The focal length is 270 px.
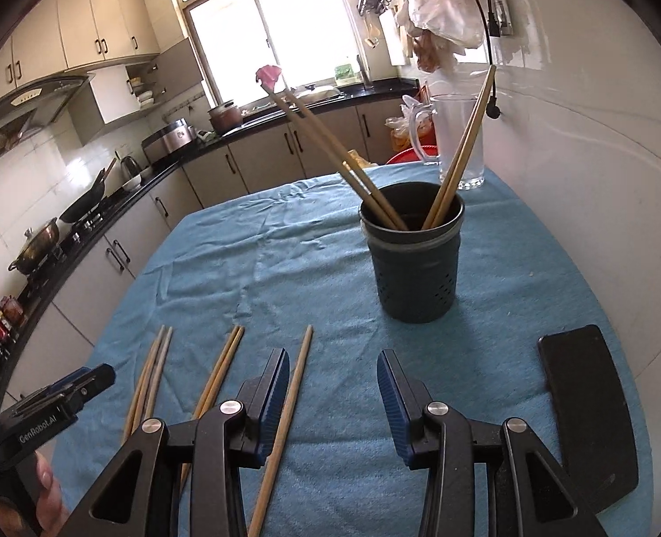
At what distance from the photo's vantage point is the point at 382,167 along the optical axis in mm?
517

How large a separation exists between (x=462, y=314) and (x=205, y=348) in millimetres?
266

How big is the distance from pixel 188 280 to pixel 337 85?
69.88 inches

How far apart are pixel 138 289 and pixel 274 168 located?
3.962 ft

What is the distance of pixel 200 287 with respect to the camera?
1.179 feet

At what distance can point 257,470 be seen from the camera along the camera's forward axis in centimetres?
15.8

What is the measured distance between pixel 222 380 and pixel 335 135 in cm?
136.3

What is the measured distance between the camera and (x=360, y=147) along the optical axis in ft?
4.43

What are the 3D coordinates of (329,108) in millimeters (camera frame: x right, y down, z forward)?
(-7, -824, 1226)

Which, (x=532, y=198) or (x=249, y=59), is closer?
(x=532, y=198)

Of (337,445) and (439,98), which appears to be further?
(439,98)

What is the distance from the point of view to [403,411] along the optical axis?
7.5 cm

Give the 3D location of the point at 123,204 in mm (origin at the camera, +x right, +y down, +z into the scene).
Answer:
(-970, -318, 984)

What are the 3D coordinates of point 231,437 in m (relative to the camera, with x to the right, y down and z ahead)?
(-0.029, 0.049, 0.065)

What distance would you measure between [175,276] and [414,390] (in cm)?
43.1

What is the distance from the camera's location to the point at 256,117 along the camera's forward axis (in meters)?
1.70

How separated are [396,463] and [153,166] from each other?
1.91 meters

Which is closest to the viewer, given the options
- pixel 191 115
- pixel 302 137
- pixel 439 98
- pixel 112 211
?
pixel 439 98

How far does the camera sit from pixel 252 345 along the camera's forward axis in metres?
0.26

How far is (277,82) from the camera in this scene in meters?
1.54

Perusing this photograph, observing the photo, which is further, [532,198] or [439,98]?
[532,198]

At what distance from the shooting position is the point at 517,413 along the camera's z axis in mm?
141

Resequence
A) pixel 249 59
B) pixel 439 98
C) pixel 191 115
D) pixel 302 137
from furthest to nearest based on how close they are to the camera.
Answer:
1. pixel 191 115
2. pixel 249 59
3. pixel 302 137
4. pixel 439 98
